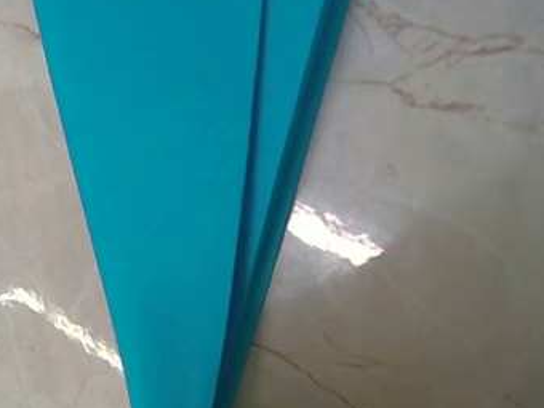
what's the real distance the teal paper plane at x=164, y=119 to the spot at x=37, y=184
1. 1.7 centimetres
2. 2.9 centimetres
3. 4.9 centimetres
2
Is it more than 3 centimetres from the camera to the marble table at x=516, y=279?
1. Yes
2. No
1
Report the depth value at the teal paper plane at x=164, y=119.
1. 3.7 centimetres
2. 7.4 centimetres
2
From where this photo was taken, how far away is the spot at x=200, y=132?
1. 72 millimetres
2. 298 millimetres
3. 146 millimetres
1
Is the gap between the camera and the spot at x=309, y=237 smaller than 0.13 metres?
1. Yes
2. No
1
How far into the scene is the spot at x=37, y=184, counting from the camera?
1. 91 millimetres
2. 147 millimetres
1
